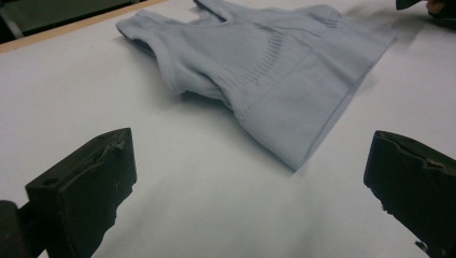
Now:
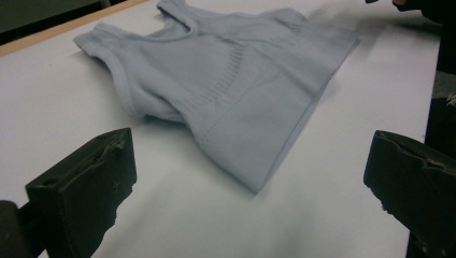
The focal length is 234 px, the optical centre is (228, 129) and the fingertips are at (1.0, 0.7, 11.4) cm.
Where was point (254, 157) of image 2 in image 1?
[293, 137]
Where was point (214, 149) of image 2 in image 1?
[254, 125]
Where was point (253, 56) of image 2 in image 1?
[292, 43]
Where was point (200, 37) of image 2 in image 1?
[238, 24]
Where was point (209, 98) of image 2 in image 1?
[249, 78]
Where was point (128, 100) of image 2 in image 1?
[171, 75]
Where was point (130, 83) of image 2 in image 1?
[173, 60]
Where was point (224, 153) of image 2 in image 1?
[264, 129]
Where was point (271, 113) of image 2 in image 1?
[309, 97]
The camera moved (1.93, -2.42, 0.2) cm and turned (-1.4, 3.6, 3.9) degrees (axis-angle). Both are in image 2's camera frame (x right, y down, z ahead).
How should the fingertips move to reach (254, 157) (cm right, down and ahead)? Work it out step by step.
In image 1: (293, 137)
Lens distortion: small
Without the rotation = (293, 137) rotated by (1.4, -3.6, -3.9) degrees = (278, 127)
Shift in y = 127 − 157 = -30 px
Pixels from centre = 127 − 129 = -2 px
Depth = (focal length × move down − pixels from centre × move ahead) / shift = (234 × (-2.42) − (-2) × 0.2) / (-30) = (-566.28 − (-0.4)) / (-30) = -565.88 / (-30) = 18.9 cm
Right of the camera = (x − centre x) × depth / focal length = (254 − 228) × 18.9 / 234 = 2.1 cm
Down from the camera = (y − centre y) × depth / focal length = (157 − 129) × 18.9 / 234 = 2.3 cm
Offset = (right, down, depth) − fingertips = (2.1, 2.3, 18.9) − (1.0, 0.7, 11.4) = (1.1, 1.6, 7.5) cm
If I closed now, would that point be between the fingertips? no
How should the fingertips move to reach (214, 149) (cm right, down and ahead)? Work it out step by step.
In image 1: (254, 125)
Lens distortion: small
Without the rotation = (254, 125) rotated by (1.4, -3.6, -3.9) degrees = (239, 118)
Shift in y = 118 − 149 = -31 px
Pixels from centre = 118 − 129 = -11 px
Depth = (focal length × move down − pixels from centre × move ahead) / shift = (234 × (-2.42) − (-11) × 0.2) / (-31) = (-566.28 − (-2.2)) / (-31) = -564.08 / (-31) = 18.2 cm
Right of the camera = (x − centre x) × depth / focal length = (214 − 228) × 18.2 / 234 = -1.1 cm
Down from the camera = (y − centre y) × depth / focal length = (149 − 129) × 18.2 / 234 = 1.6 cm
Offset = (right, down, depth) − fingertips = (-1.1, 1.6, 18.2) − (1.0, 0.7, 11.4) = (-2.1, 0.9, 6.8) cm
If I closed now, would that point be between the fingertips? no
